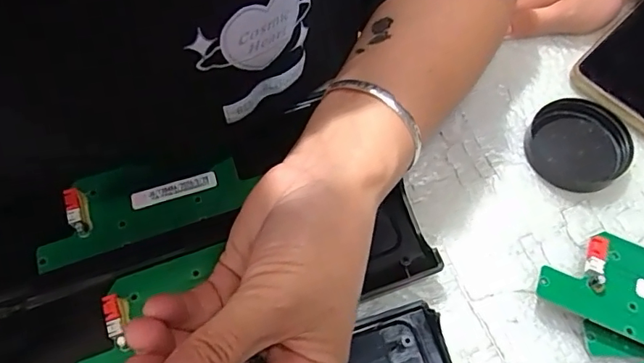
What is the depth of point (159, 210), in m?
0.287
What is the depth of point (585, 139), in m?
0.302
